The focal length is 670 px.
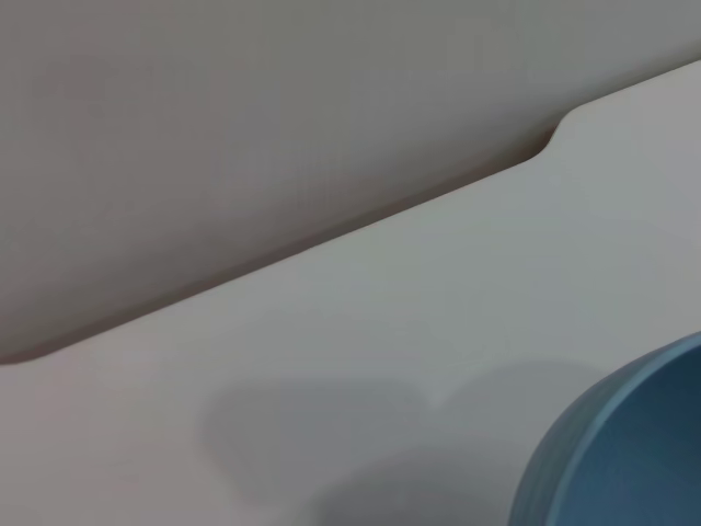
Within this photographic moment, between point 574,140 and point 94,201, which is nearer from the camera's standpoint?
point 94,201

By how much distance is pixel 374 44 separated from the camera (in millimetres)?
330

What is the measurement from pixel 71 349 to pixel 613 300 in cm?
28.3

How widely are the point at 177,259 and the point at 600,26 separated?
0.956 ft

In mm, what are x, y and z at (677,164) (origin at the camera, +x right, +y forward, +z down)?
(208, 421, -63)

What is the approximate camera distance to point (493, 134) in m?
0.44

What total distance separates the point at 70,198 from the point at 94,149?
3.1cm

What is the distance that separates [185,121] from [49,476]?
0.561ft

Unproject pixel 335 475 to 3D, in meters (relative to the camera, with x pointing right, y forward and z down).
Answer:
(-0.003, 0.300, 0.094)

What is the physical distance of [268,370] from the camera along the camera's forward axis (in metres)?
0.33

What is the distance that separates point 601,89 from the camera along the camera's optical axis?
467 millimetres

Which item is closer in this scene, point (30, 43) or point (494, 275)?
point (30, 43)

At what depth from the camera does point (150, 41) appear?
0.27 metres

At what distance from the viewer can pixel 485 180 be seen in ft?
1.35

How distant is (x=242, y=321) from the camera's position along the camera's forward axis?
34.9 cm

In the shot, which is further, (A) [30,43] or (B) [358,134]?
(B) [358,134]

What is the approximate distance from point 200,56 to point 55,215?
0.347 feet

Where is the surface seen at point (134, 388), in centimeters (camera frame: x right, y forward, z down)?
(-10.1, 32.6, 6.0)

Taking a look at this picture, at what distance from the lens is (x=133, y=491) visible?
0.969 feet

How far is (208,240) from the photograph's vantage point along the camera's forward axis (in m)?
0.39

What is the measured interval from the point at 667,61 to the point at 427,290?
0.899 ft
